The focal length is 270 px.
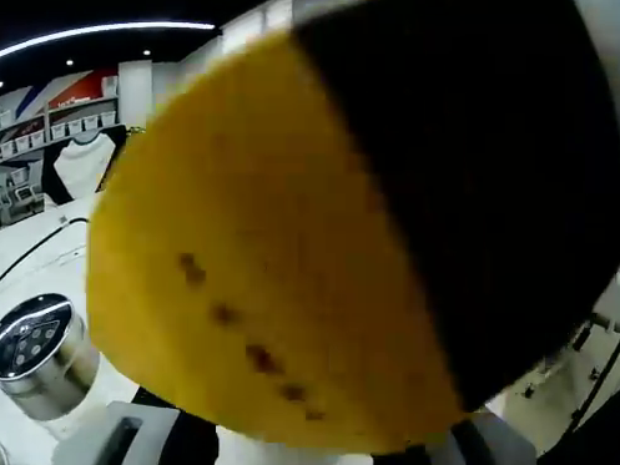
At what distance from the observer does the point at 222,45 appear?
3.335 metres

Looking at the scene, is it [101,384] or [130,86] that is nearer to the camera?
[101,384]

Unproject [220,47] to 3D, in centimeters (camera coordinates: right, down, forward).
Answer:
(-145.1, -309.1, 339.3)

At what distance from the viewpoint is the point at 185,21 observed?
2.564 m

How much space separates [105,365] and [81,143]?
113.3 centimetres

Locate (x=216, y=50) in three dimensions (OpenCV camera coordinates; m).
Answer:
(-1.548, -3.117, 3.474)

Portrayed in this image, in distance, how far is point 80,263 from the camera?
0.307m

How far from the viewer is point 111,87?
3.222 metres

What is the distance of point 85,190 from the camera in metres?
0.777

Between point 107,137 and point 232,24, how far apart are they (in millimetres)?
3648

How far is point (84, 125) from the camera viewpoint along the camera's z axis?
3.013 metres

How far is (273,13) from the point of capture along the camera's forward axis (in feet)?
8.257

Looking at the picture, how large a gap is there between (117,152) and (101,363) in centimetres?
102.8

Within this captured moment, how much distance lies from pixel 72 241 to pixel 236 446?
1.728 ft

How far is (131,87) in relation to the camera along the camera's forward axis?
3562 mm

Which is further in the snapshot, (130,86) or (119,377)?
(130,86)

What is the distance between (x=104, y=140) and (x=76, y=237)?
70.1 cm

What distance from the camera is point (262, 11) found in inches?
102.80

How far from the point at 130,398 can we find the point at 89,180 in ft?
3.505

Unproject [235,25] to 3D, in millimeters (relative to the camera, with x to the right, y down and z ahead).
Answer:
(-1107, -3222, 3007)
